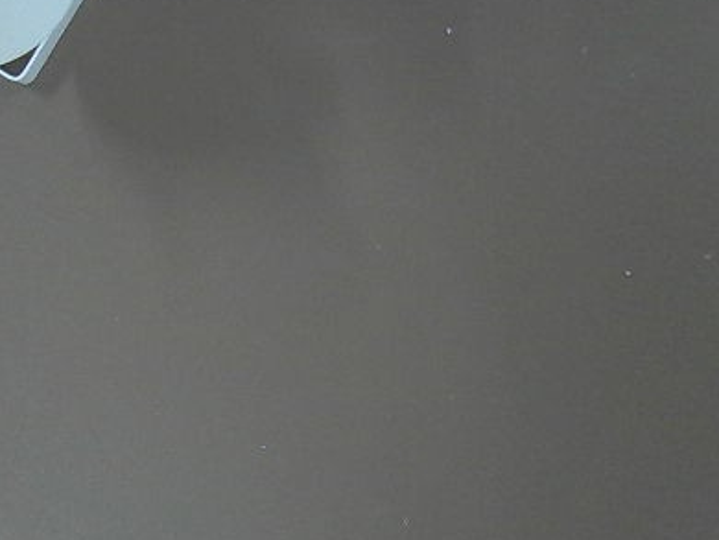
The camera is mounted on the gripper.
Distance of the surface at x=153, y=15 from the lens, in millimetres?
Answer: Somewhere near 366 millimetres.
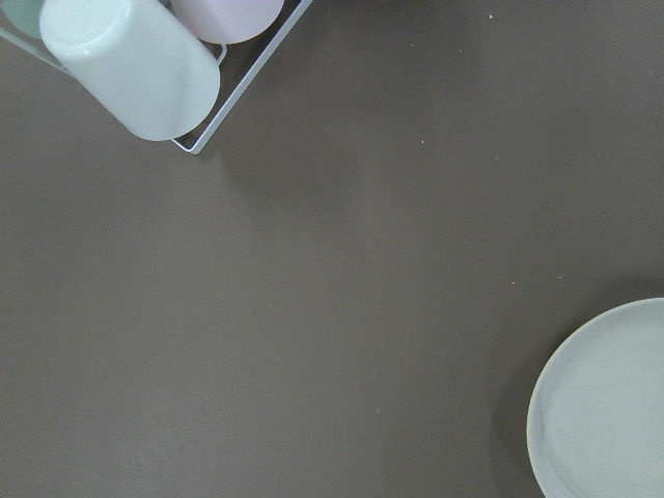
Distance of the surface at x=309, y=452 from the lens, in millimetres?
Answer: Somewhere near 400 millimetres.
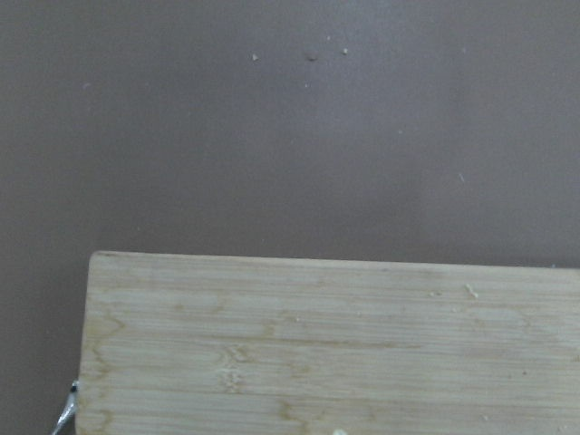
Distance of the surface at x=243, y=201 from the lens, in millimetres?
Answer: Somewhere near 224 millimetres.
